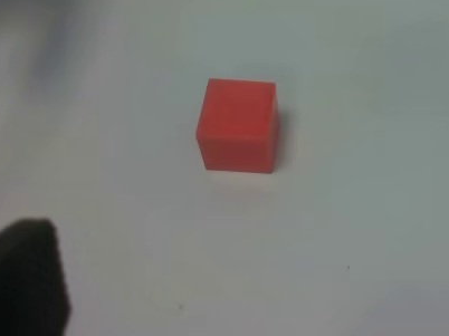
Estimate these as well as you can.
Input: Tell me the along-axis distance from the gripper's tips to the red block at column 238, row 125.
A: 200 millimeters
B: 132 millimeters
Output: A
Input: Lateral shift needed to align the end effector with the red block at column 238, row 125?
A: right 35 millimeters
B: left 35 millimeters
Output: B
